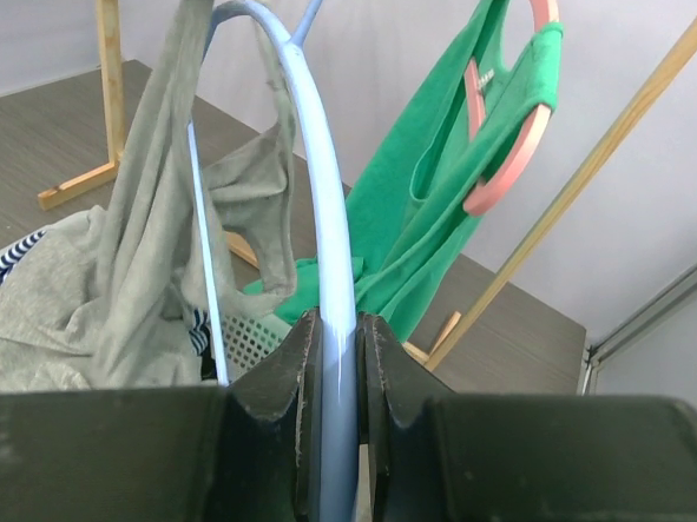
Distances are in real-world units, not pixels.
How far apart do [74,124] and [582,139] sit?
85.1 cm

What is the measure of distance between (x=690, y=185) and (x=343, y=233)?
2.337 feet

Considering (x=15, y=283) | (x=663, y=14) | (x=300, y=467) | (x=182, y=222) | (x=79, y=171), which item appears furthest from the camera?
(x=79, y=171)

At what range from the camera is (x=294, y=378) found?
8.8 centimetres

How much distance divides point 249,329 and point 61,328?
0.648 ft

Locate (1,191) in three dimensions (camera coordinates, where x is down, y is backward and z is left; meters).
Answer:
(-0.102, -0.679, 0.509)

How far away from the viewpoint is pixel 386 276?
342mm

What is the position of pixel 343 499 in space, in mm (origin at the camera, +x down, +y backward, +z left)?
(54, -103, 1)

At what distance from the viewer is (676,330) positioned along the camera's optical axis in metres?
0.687

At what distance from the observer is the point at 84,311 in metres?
0.414

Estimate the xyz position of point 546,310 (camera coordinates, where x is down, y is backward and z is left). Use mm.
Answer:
(93, -858, -373)

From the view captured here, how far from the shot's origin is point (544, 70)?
9.52 inches

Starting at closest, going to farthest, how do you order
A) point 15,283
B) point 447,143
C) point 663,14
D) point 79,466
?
point 79,466 < point 15,283 < point 447,143 < point 663,14

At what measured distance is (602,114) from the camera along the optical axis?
65.3 cm

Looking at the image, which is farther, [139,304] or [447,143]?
[447,143]

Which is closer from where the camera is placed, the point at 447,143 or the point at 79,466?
the point at 79,466

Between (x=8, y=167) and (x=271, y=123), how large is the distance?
456mm

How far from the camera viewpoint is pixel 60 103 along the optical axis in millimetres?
852

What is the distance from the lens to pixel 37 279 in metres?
0.416

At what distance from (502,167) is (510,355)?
1.932ft

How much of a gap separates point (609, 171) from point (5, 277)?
78.4cm

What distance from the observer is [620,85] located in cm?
62.3

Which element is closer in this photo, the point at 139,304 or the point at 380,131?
the point at 139,304
